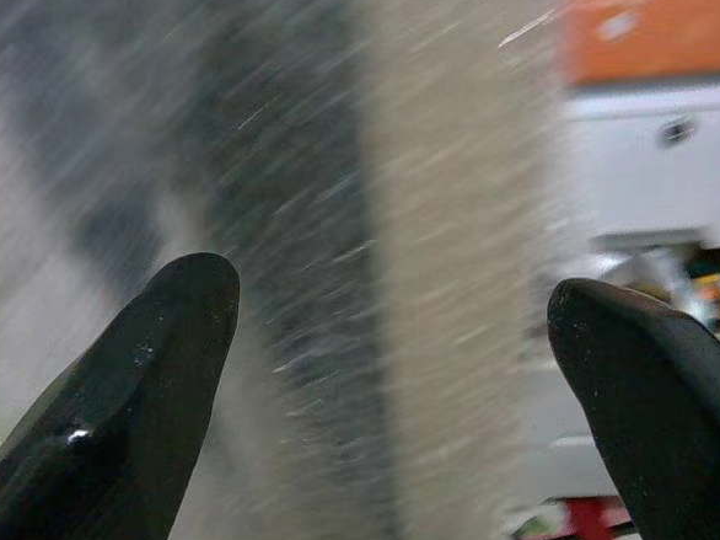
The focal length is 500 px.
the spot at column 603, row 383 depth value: 8.3 cm
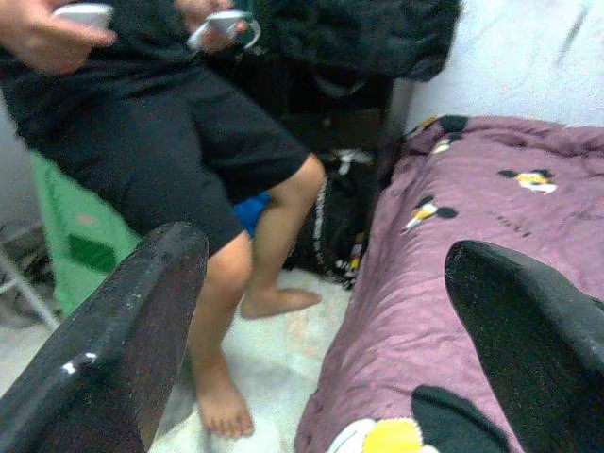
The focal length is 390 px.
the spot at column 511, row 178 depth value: 98.8 cm
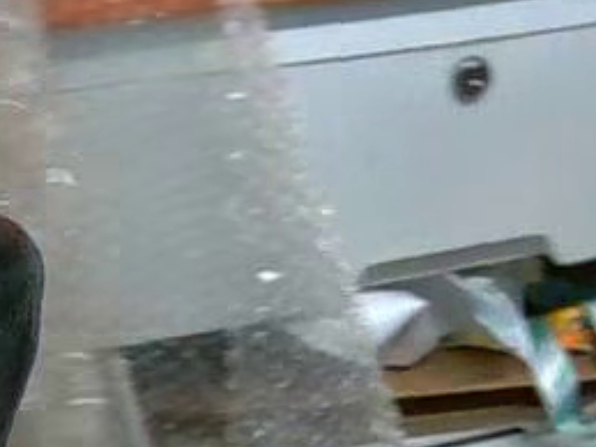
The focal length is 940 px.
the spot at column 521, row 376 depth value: 56.8 cm
